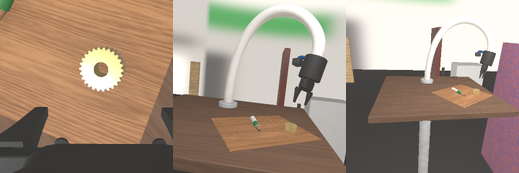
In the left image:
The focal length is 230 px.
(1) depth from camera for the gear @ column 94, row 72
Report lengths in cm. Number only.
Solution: 20.9
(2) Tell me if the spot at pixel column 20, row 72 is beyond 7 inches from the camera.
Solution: yes
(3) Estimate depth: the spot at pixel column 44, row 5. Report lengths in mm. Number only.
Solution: 226
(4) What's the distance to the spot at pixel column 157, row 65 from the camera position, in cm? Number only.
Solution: 21.0
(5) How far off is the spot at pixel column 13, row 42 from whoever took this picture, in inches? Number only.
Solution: 9.6
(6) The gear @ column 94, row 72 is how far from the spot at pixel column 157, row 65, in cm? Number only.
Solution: 5.7
